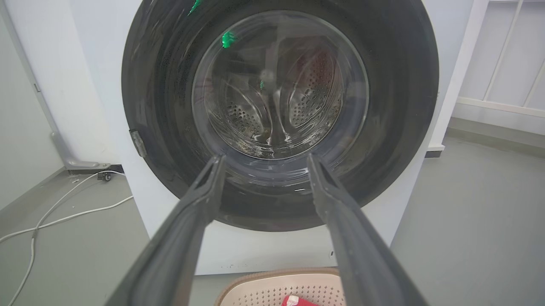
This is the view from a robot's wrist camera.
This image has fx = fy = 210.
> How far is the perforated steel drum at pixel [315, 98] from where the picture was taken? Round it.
41cm
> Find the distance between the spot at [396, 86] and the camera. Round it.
33cm
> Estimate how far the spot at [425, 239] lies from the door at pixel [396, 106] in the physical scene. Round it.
60cm
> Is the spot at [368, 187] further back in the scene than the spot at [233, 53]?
yes
